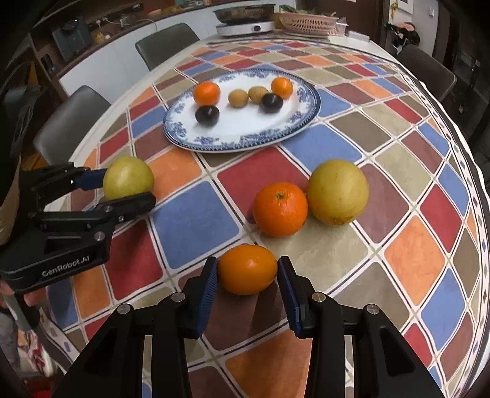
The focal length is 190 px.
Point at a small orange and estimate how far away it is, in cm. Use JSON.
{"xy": [279, 209], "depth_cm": 12.4}
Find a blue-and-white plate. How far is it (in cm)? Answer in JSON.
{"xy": [244, 129], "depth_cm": 20.3}
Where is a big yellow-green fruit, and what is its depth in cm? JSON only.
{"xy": [337, 192], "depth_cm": 11.3}
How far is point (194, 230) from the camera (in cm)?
15.9
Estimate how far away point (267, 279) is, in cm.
10.9
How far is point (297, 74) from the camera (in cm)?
27.3
